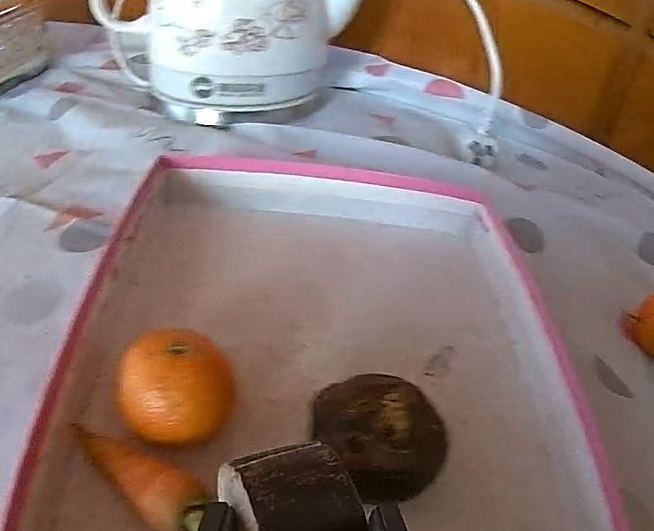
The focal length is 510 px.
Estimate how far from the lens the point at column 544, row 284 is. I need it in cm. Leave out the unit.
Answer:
28.1
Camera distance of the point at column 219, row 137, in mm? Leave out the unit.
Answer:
335
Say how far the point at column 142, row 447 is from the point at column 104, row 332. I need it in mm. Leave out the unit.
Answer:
54
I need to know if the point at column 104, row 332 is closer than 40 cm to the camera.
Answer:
Yes.
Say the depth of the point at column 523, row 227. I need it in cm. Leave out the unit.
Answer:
32.1
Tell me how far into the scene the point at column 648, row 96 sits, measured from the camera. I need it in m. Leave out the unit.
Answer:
0.433
